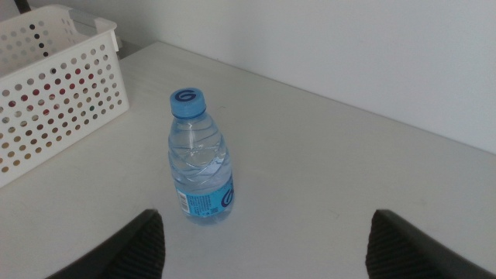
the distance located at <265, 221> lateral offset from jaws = Right by 1.4 centimeters.
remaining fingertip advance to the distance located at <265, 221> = 24.7 centimeters.
